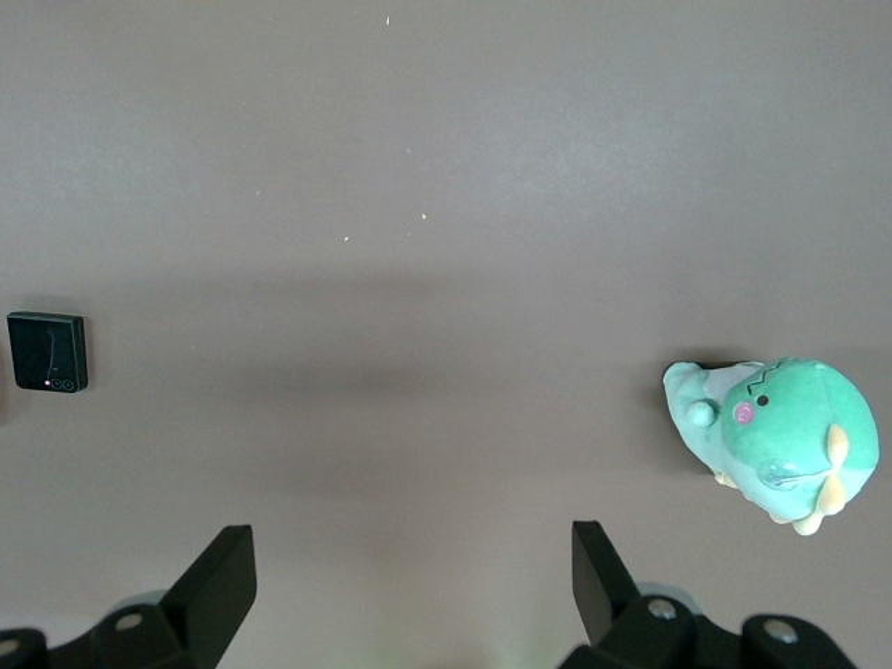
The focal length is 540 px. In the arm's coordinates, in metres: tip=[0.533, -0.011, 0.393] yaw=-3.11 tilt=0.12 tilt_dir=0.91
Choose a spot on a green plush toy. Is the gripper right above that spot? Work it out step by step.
Green plush toy: pixel (782, 431)
Going straight down, the gripper lands at: (465, 313)
Gap right in the picture ~ 0.236 m
Gap up in the picture ~ -0.058 m
Picture right, in the arm's axes = (cos(yaw), sin(yaw)) = (cos(-3.11), sin(-3.11)) = (-1.000, -0.032)
Picture up, in the arm's axes = (-sin(yaw), cos(yaw)) = (0.032, -1.000)
Move = gap right * picture right + gap up * picture up = 0.236 * (-1.000, -0.032) + (-0.058) * (0.032, -1.000) = (-0.238, 0.050) m
New position = tip + move = (0.533, -0.011) + (-0.238, 0.050) = (0.295, 0.039) m
Length of the move = sqrt((-0.238)**2 + 0.050**2) = 0.243 m
Lined up (within 0.02 m)? 0.243 >= 0.02, so no
